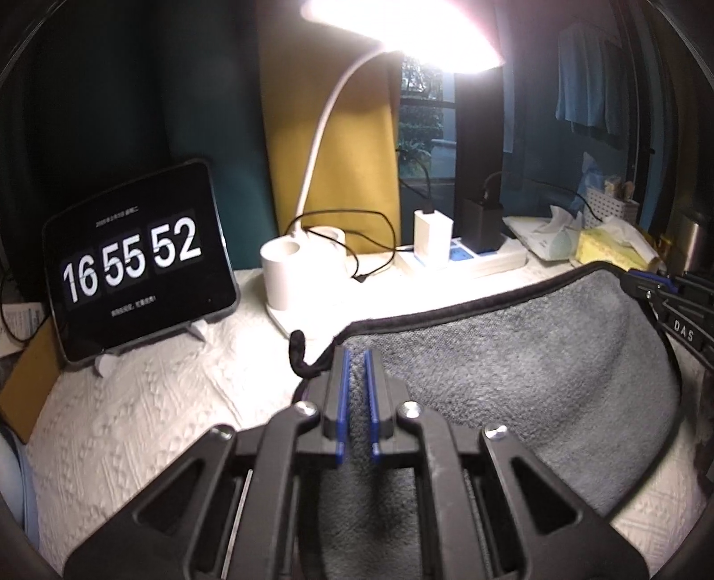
Point (506, 326) has a depth from the camera of 13.9 cm.
Point (375, 79) appears at a camera distance of 20.8 cm.
From the lens, point (285, 347) is about 24.0 cm away.
Looking through the camera, point (333, 198) is about 29.4 cm away.
The camera depth at point (538, 225) is 36.0 cm.
In this image, the depth of point (324, 74) is roughly 20.4 cm.
